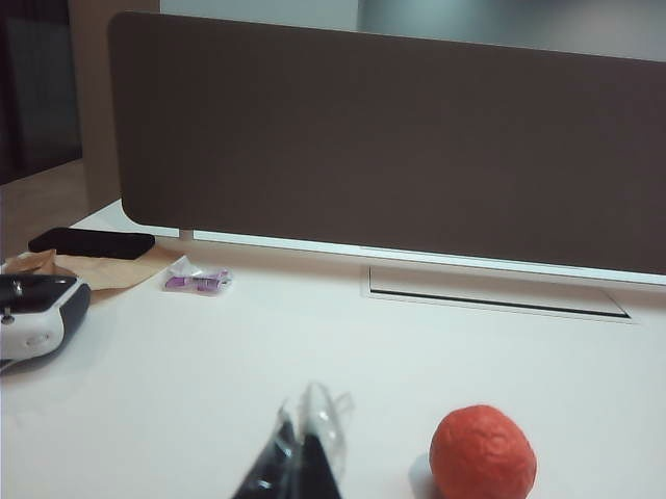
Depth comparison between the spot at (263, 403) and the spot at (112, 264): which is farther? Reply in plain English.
The spot at (112, 264).
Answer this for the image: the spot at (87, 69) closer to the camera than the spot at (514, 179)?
no
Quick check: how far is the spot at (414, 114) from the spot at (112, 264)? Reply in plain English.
It comes to 48.3 centimeters.
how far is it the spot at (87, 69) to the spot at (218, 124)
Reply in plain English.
About 149.0 centimeters.
